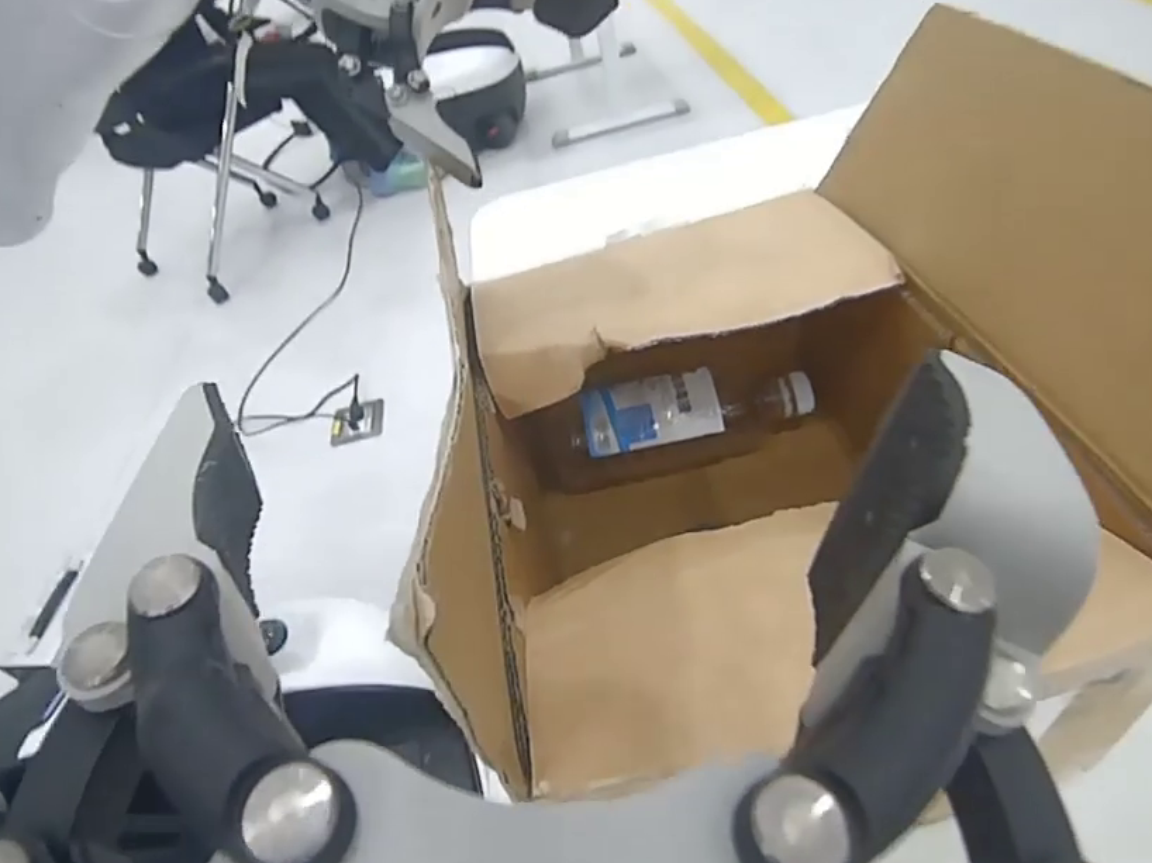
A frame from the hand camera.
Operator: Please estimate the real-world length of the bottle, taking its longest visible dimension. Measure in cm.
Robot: 17.3 centimetres
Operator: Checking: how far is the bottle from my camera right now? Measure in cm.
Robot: 45.1 centimetres
